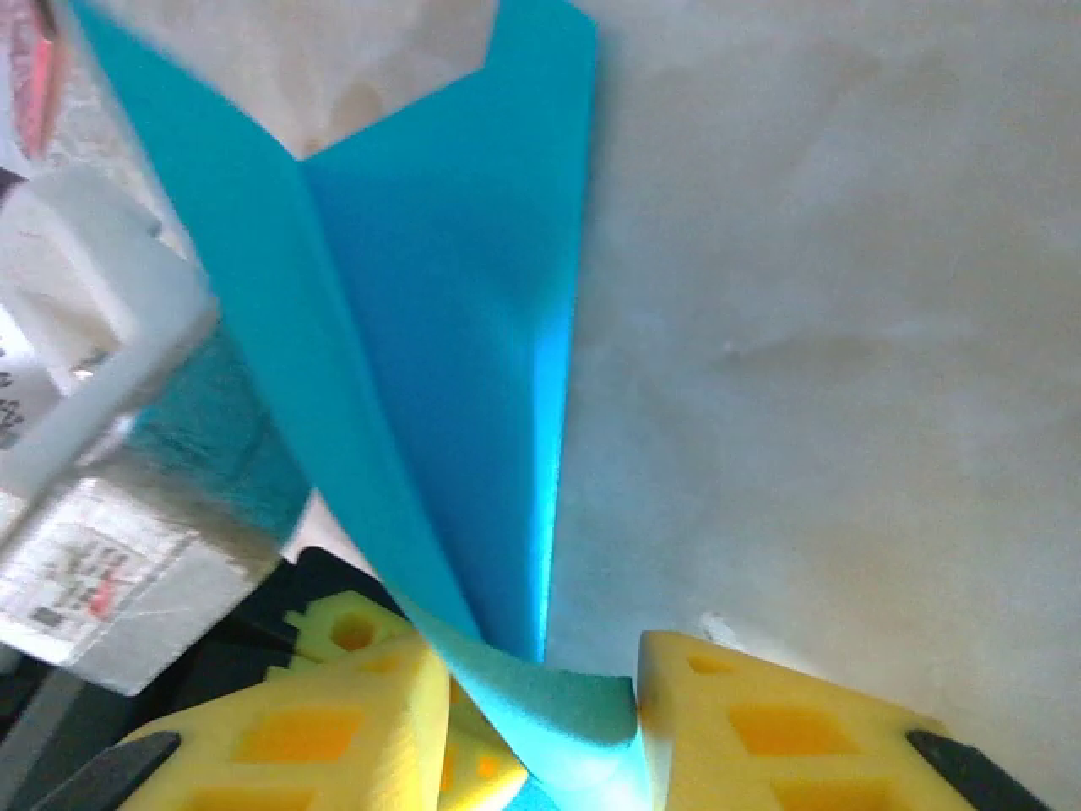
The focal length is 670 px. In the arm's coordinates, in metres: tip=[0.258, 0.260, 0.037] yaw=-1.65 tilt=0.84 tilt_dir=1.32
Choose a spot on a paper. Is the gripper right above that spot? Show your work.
Paper: at (456, 304)
Spot straight below the gripper: (666, 588)
Error right in the picture ≈ -0.034 m
Error up in the picture ≈ 0.045 m
Picture right, in the arm's axes = (cos(yaw), sin(yaw)) = (cos(-1.65), sin(-1.65)) = (-0.079, -0.997)
Picture up, in the arm's axes = (-sin(yaw), cos(yaw)) = (0.997, -0.079)
Move = error right × picture right + error up × picture up = -0.034 × (-0.079, -0.997) + 0.045 × (0.997, -0.079) = (0.048, 0.030) m
New position = tip + move = (0.258, 0.260) + (0.048, 0.030) = (0.306, 0.290) m
Length of the move = √(0.048² + 0.030²) = 0.057 m
Lined up (within 0.02 m)? 0.057 ≥ 0.02, so no
